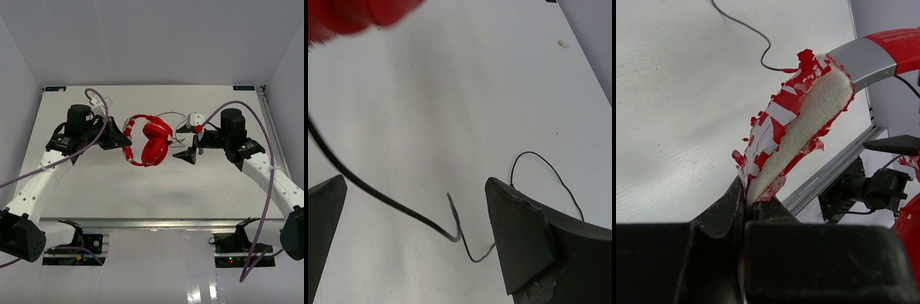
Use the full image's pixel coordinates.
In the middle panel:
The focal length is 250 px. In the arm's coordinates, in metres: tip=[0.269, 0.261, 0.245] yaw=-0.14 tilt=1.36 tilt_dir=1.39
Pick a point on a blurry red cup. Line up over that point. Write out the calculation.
Blurry red cup: at (318, 15)
Spot straight below the gripper: (385, 237)
Gap right in the picture ≈ -0.048 m
Gap up in the picture ≈ 0.024 m
Picture right, in the arm's axes = (cos(yaw), sin(yaw)) = (cos(-0.14), sin(-0.14)) = (0.990, -0.140)
Picture up, in the arm's axes = (-sin(yaw), cos(yaw)) = (0.140, 0.990)
Move = gap right · picture right + gap up · picture up = -0.048 · (0.990, -0.140) + 0.024 · (0.140, 0.990) = (-0.044, 0.030) m
New position = tip + move = (0.269, 0.261) + (-0.044, 0.030) = (0.225, 0.291) m
Distance to move = √((-0.044)² + 0.030²) = 0.053 m
Lined up already (within 0.02 m)? 0.053 ≥ 0.02, so no
